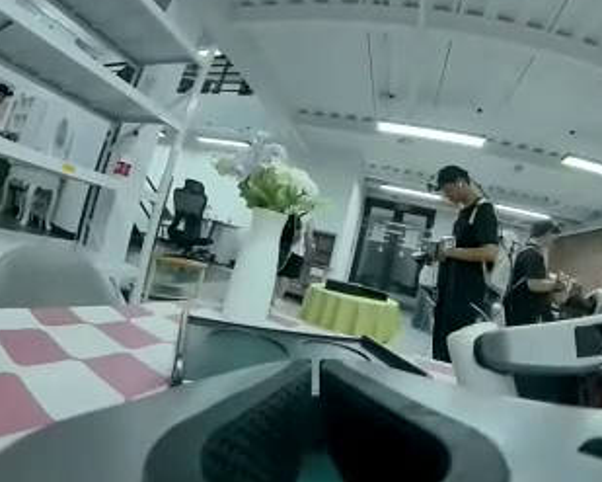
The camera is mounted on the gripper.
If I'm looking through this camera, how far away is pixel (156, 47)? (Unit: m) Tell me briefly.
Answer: 1.40m from the camera.
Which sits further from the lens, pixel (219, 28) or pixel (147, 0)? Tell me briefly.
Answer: Looks like pixel (219, 28).
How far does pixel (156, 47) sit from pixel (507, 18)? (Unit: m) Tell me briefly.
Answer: About 2.42m apart.
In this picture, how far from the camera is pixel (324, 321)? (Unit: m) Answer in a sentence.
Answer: I'd say 1.70m.
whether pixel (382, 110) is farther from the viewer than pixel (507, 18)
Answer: Yes
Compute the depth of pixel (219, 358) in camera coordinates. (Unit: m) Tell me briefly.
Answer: 0.24m.
